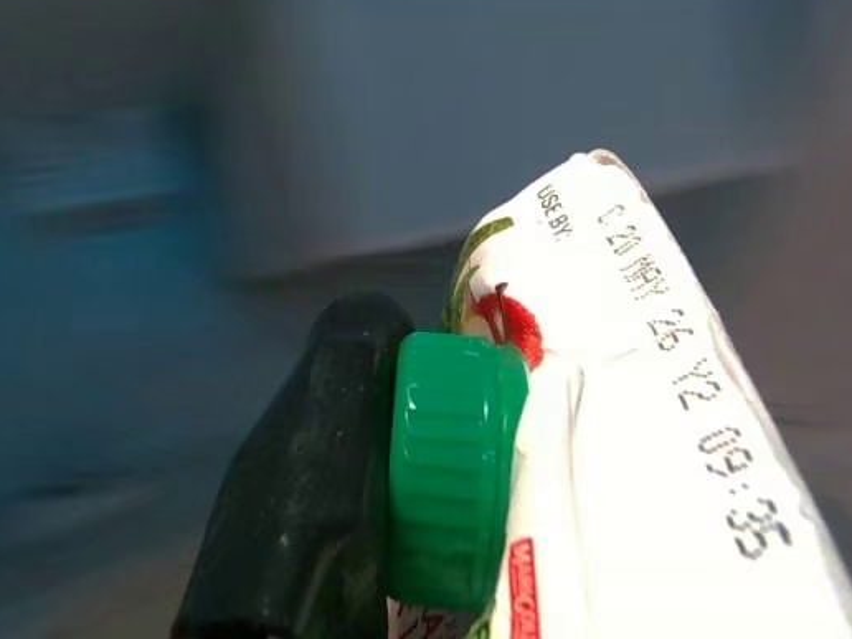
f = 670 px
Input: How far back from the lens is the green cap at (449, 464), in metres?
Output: 0.064 m.
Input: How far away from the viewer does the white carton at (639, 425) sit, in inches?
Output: 2.5 in.
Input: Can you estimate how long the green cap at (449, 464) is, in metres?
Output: 0.027 m.
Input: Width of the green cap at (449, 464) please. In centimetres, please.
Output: 1.2 cm.
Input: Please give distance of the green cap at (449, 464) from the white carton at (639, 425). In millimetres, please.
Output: 19 mm.
